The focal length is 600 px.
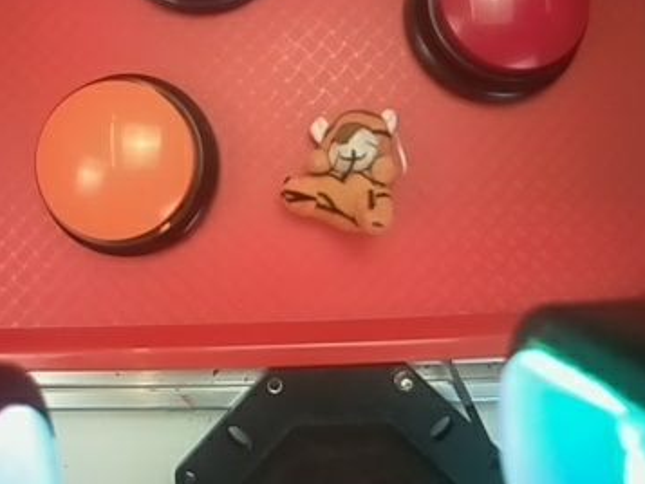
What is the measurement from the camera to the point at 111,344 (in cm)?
28.0

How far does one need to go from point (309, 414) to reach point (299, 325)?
4.1cm

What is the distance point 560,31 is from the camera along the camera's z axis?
0.27m

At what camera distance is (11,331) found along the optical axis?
0.28 meters

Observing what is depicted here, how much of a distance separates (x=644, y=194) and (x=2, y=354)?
1.068 ft

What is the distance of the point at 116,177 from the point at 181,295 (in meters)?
0.07

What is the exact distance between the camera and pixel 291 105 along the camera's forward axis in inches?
11.45

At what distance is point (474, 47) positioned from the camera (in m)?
0.27

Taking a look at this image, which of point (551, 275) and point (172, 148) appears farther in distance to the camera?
point (551, 275)

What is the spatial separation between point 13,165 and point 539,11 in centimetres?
26.0

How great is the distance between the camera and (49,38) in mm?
281

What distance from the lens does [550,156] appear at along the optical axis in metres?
0.30

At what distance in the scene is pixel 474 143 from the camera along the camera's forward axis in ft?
0.98

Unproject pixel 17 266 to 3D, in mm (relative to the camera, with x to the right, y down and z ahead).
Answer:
(-149, 13, 283)

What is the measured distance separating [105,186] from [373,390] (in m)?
0.15

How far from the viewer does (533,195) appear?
0.30 m

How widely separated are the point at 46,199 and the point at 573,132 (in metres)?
0.26

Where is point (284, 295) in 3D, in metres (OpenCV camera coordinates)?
(-0.018, 0.026, 0.293)

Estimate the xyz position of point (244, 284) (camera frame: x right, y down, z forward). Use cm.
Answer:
(-3.8, 2.1, 29.1)
